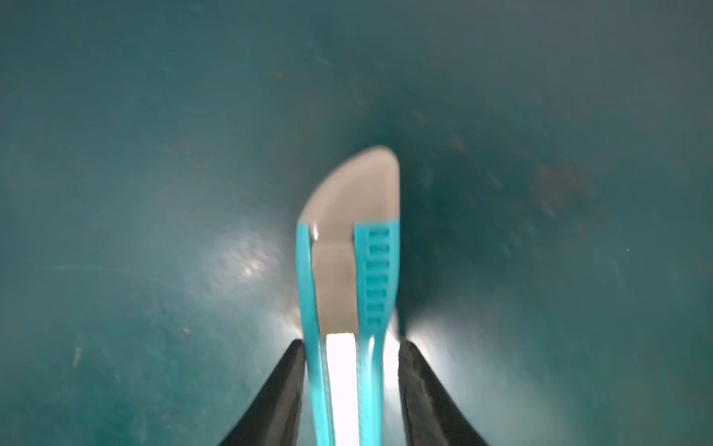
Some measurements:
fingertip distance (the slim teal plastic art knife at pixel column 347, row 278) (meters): 0.04
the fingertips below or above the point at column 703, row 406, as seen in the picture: above
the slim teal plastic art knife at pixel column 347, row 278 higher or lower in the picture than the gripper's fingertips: higher
